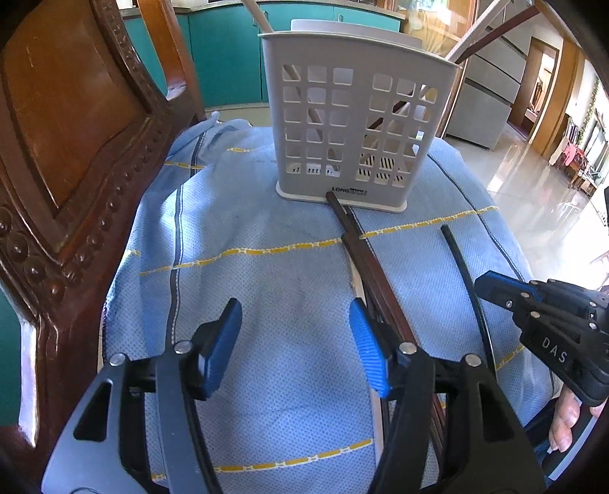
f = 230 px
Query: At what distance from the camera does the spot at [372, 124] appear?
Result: 150 millimeters.
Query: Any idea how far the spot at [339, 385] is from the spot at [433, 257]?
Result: 137 millimeters.
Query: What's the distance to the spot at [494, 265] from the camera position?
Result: 173 millimeters.
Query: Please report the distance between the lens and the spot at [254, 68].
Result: 1092 millimeters.
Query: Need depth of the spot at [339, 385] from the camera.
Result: 127 millimeters.
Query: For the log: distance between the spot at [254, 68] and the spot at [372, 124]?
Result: 1383 millimeters.
